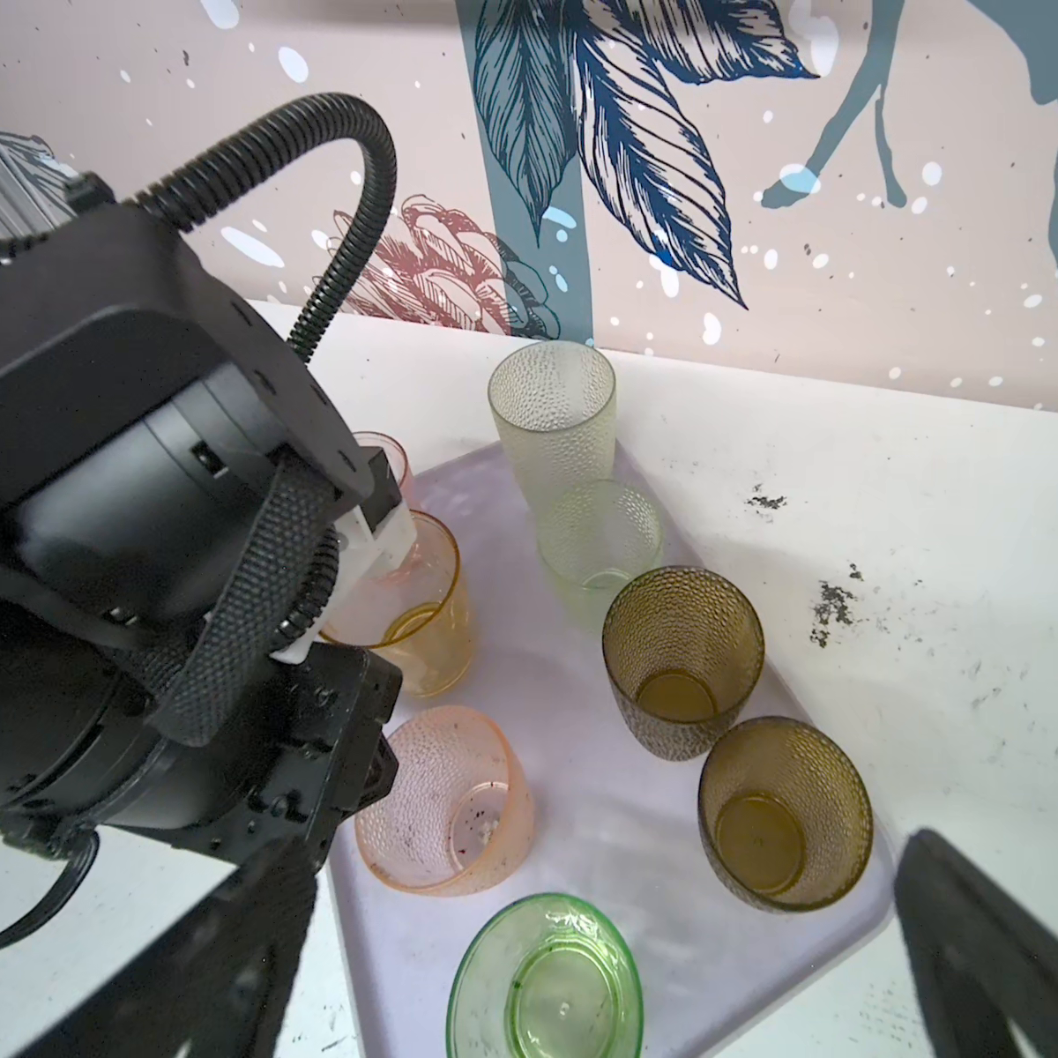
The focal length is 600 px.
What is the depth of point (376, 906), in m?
0.313
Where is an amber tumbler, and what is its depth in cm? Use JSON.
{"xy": [681, 629], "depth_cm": 34.4}
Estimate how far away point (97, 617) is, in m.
0.115
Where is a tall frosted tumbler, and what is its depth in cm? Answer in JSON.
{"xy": [552, 380], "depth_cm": 40.3}
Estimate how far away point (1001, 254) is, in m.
0.435
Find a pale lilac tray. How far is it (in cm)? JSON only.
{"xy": [723, 957], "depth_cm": 29.3}
